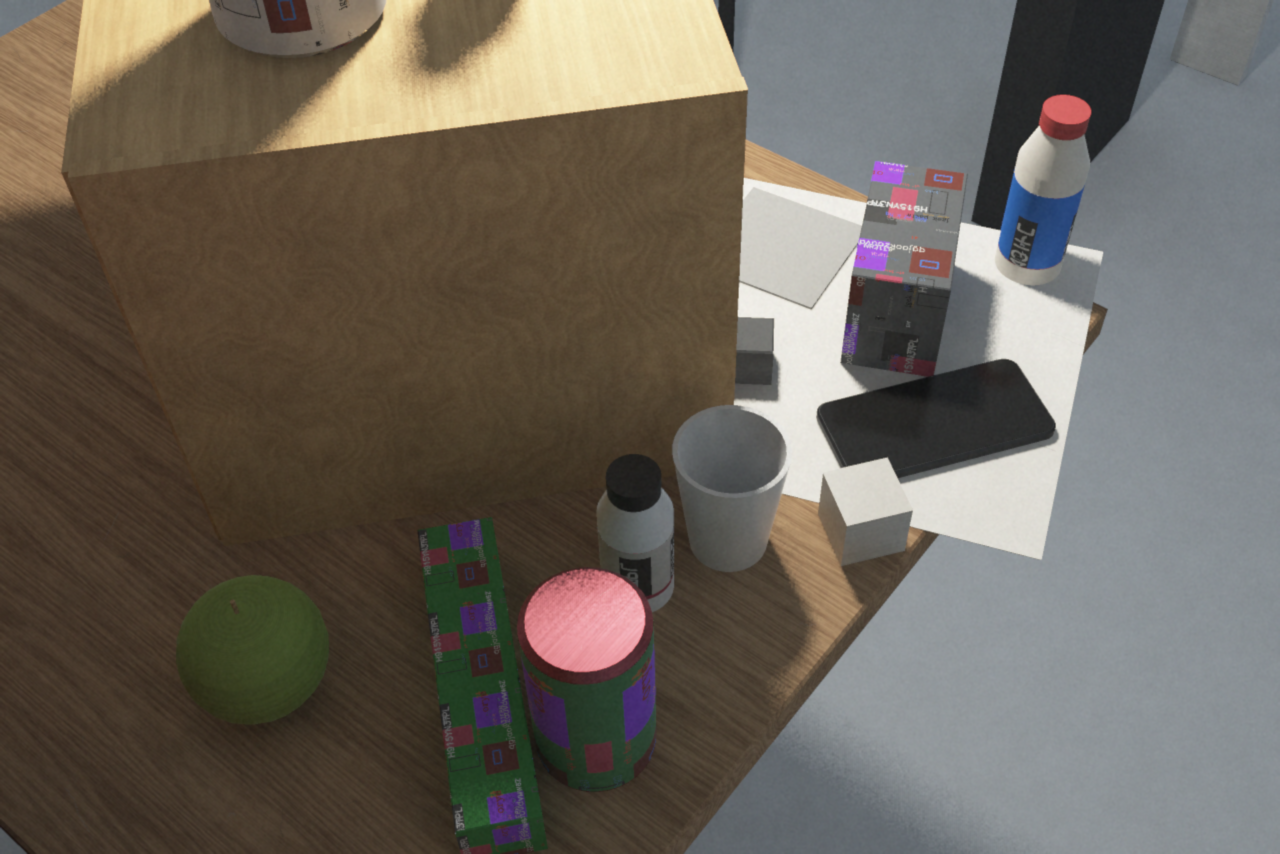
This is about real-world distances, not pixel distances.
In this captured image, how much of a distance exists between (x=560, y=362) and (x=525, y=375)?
0.070ft

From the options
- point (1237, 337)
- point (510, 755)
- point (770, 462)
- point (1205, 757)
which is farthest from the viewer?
point (1237, 337)

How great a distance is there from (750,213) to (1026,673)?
997mm

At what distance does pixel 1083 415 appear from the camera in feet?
6.874

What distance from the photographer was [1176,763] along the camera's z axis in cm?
173.4

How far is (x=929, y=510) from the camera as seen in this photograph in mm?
870

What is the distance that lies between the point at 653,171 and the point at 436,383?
0.180 metres

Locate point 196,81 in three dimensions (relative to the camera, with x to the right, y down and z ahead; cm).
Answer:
(-21.6, -16.8, 68.9)

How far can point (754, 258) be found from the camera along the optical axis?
1015 mm

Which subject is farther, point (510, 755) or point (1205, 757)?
point (1205, 757)

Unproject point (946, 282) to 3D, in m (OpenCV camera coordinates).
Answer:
(0.191, -0.090, 0.881)

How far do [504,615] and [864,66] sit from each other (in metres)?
2.093

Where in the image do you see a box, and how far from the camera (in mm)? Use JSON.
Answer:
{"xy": [903, 269], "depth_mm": 890}

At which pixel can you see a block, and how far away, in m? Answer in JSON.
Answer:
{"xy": [864, 511], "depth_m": 0.820}

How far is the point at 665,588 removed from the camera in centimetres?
81.9

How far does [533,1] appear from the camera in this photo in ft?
2.385

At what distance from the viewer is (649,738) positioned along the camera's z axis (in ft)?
2.440

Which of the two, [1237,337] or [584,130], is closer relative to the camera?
[584,130]

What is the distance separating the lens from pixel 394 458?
2.727 ft
